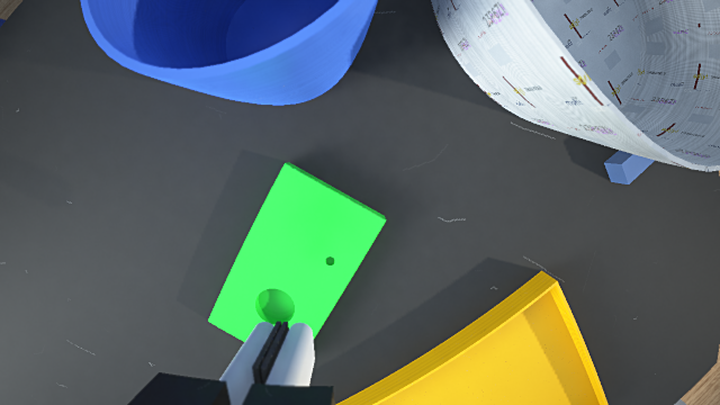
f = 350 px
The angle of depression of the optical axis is 81 degrees.
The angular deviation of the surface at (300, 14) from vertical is 90 degrees.
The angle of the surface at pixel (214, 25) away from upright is 7 degrees.
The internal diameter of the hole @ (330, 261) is 0.005 m.
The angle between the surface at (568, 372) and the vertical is 90 degrees.
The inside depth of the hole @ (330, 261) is 0.004 m.
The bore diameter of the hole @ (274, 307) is 0.024 m.
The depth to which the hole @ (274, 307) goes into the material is 0.008 m.
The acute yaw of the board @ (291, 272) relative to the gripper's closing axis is 59 degrees.
